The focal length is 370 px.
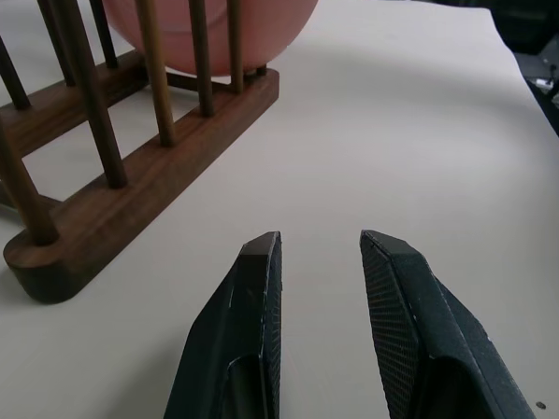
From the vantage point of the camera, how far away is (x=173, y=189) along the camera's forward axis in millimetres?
181

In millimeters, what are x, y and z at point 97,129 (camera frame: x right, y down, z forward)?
(-70, -31, 143)

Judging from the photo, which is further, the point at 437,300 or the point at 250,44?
the point at 250,44

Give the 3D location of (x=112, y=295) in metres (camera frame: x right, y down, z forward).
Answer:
(-0.063, 0.033, 0.140)

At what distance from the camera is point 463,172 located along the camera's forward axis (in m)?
0.21

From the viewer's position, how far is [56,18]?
0.12 m

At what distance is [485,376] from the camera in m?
0.06

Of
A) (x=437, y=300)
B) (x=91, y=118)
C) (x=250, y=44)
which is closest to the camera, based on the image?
(x=437, y=300)

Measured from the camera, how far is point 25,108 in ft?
0.71

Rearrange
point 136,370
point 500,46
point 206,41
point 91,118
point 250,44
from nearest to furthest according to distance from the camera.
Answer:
point 136,370, point 91,118, point 206,41, point 250,44, point 500,46

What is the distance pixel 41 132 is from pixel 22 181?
0.388ft

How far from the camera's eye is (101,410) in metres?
0.11

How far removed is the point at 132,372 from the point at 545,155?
0.26 m

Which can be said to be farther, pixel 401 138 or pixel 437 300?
pixel 401 138

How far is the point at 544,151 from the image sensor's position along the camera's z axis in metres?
0.24

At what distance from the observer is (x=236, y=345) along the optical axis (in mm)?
62

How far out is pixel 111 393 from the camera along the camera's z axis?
112mm

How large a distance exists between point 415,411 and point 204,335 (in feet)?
0.13

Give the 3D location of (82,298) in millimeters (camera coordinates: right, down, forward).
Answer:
(-74, 33, 139)

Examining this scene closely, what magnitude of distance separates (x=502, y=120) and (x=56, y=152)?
0.983ft

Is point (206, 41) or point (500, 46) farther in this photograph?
point (500, 46)

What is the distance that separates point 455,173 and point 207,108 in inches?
5.82

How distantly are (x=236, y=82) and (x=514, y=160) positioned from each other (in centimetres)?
18.1
